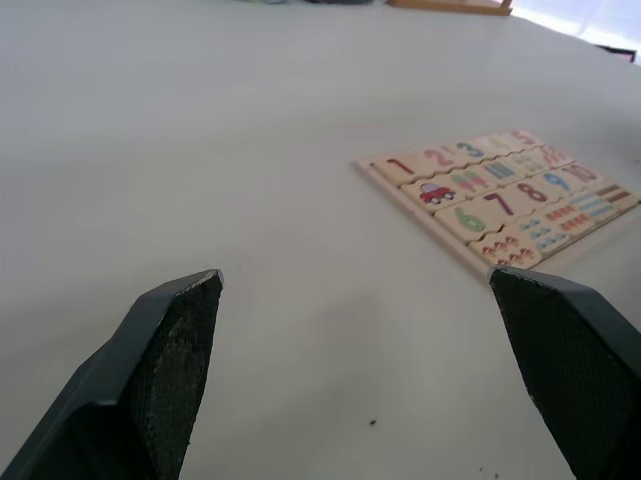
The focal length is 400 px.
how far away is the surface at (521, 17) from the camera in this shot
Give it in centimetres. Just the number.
81.1

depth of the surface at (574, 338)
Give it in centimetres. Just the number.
6.9

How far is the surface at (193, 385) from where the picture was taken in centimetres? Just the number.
7.9

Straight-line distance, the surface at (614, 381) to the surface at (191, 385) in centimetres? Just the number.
7.4

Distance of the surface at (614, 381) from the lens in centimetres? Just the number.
6.0

